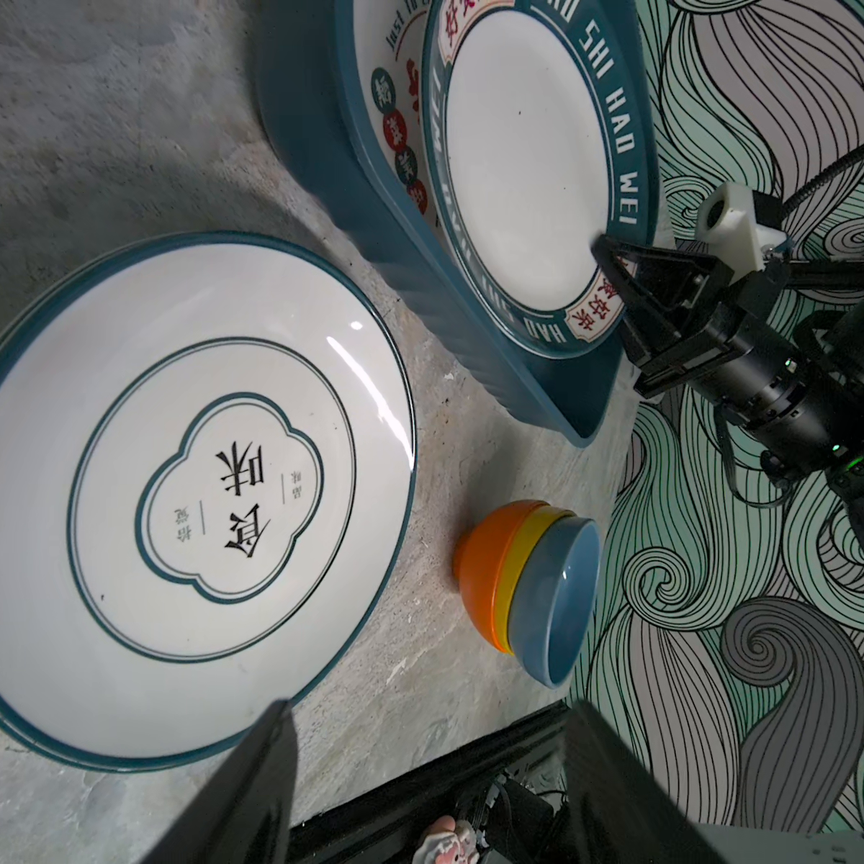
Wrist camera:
Carrying the white plate @ (x=174, y=469) to the blue bowl @ (x=558, y=583) means a horizontal move to the right in the frame.
To reach the top plate @ (x=534, y=115), the white plate @ (x=174, y=469) would have to move horizontally in the image, toward the right.
Pushing the white plate @ (x=174, y=469) to the blue bowl @ (x=558, y=583) moves it, in depth from the camera, farther
Gripper direction (vertical, image) to get closer to the top plate @ (x=534, y=115): up.
Vertical direction in the photo, the top plate @ (x=534, y=115) to the white plate @ (x=174, y=469): down.
